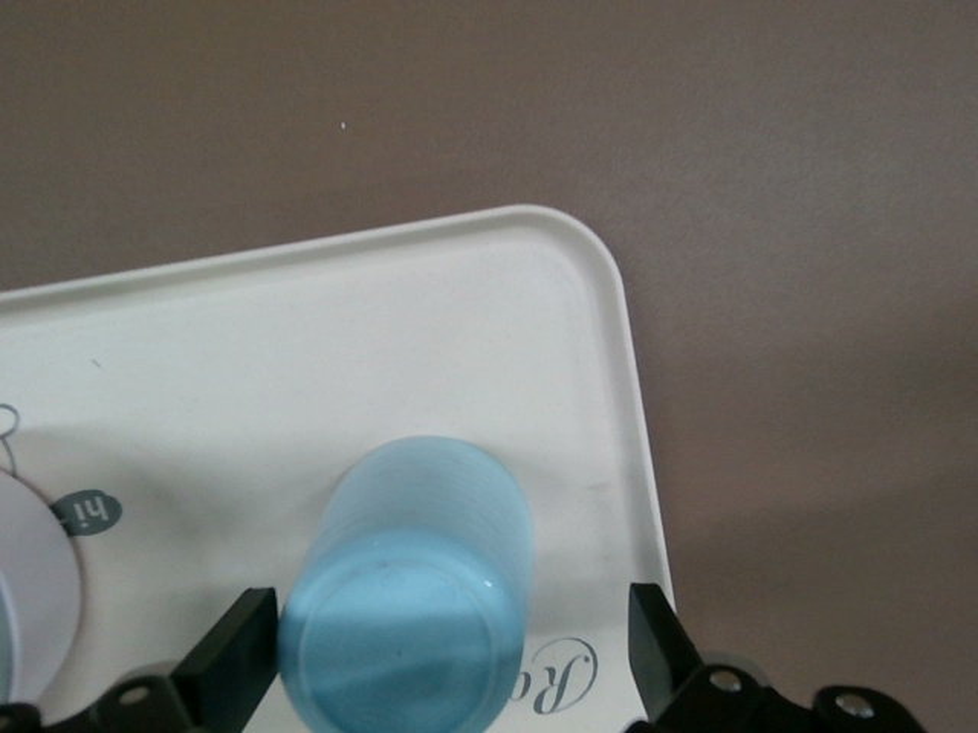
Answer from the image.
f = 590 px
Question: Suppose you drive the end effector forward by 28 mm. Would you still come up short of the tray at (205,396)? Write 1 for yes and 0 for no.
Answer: 1

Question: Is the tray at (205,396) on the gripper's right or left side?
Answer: Left, as far as I can tell.

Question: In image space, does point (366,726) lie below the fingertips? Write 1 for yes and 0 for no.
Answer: 1.

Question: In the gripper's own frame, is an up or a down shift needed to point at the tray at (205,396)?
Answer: The gripper should go up.

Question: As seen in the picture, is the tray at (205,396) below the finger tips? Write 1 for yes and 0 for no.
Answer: 0.

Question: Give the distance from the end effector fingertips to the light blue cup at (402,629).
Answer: Close to 38 mm.

